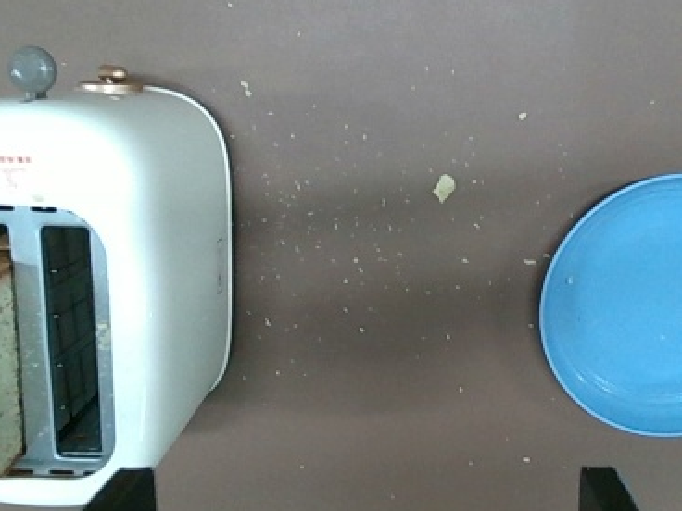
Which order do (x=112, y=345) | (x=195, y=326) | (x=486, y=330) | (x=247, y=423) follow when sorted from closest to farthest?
(x=112, y=345), (x=195, y=326), (x=486, y=330), (x=247, y=423)

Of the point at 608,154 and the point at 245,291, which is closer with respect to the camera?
the point at 608,154

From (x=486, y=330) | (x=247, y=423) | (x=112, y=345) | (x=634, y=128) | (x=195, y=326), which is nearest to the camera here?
(x=112, y=345)

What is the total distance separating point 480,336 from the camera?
53.8 centimetres

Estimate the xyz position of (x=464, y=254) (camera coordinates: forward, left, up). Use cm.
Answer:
(52.3, -9.1, 0.1)

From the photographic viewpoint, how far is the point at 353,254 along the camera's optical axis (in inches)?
20.93

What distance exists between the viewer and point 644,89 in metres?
0.480

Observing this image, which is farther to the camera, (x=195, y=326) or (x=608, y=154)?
(x=608, y=154)

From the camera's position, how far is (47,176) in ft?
1.209

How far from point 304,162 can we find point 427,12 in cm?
13.6

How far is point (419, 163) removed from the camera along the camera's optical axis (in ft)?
1.671

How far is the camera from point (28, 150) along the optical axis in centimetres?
36.6

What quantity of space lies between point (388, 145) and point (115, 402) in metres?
0.244

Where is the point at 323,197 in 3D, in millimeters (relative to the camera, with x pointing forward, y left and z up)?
(522, 12, 43)

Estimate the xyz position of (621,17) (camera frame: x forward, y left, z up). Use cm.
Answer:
(46.8, -19.3, 16.4)

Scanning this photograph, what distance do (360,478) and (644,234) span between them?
289 mm

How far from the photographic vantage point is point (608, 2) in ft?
1.532

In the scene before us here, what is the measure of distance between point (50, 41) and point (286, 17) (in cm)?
16.6

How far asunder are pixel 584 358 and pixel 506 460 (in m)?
0.105

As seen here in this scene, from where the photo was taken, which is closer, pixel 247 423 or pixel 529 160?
pixel 529 160

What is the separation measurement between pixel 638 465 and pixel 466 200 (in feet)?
0.834

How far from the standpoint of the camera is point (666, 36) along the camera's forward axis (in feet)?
1.537

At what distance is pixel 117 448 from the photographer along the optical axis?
1.325 ft
